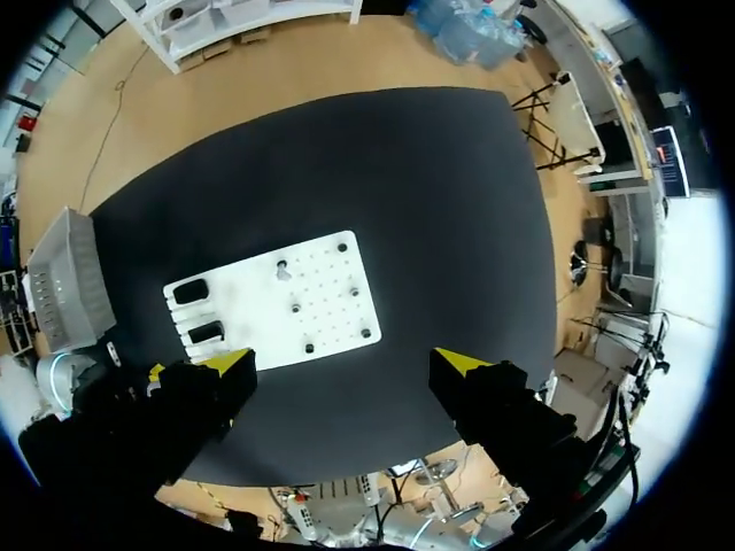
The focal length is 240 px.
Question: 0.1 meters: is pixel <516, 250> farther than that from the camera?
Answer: yes

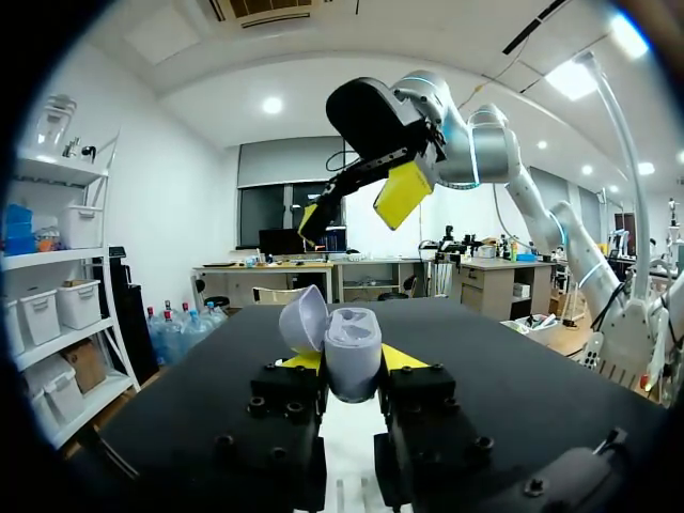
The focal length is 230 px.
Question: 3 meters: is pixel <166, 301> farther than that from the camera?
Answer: no

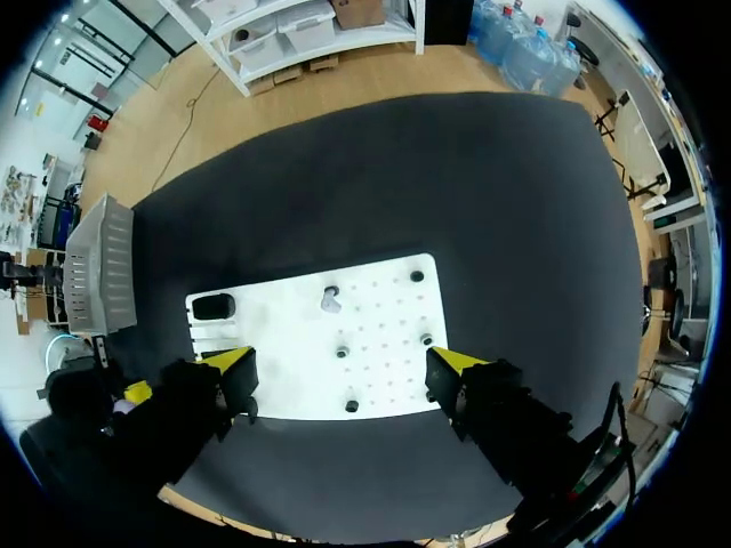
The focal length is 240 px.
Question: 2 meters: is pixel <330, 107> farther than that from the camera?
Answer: no

